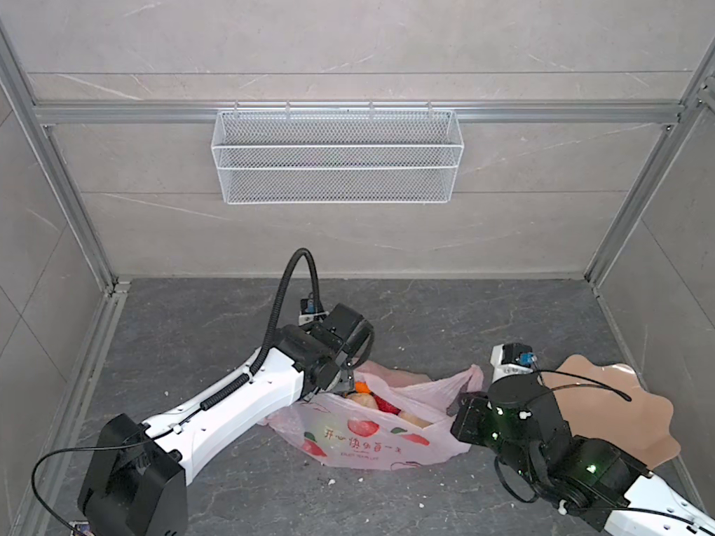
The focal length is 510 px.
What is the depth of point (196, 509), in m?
0.880
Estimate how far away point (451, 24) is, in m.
0.847
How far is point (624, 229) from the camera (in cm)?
113.2
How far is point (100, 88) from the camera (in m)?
0.916
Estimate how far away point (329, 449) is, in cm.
89.2
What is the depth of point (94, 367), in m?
1.092
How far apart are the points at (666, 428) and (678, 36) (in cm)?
67.4
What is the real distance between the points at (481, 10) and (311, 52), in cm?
28.2
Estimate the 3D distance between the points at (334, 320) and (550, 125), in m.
0.632
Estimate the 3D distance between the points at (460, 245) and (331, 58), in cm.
52.3
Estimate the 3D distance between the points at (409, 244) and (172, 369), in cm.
59.7
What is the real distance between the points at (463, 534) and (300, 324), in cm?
53.6
